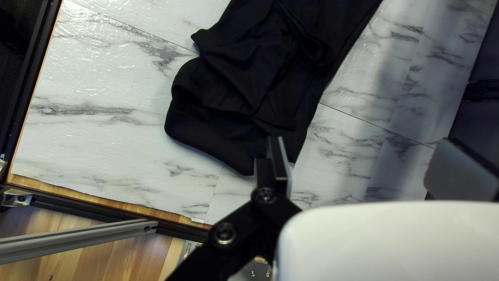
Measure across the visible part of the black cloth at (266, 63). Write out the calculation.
Physical size: about 23.6 cm
Endpoints: (201, 29), (321, 93)
Size in the image = sqrt((321 - 201)^2 + (93 - 29)^2) = 136 px
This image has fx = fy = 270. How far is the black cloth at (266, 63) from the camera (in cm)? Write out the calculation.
Distance from the camera = focal length * physical size / size in the image = 270 * 23.6 / 136 = 46.9 cm
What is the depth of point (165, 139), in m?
0.455
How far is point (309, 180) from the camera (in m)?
0.536
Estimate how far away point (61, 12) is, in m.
0.398
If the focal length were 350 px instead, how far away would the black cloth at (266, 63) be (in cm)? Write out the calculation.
Distance from the camera = focal length * physical size / size in the image = 350 * 23.6 / 136 = 60.7 cm
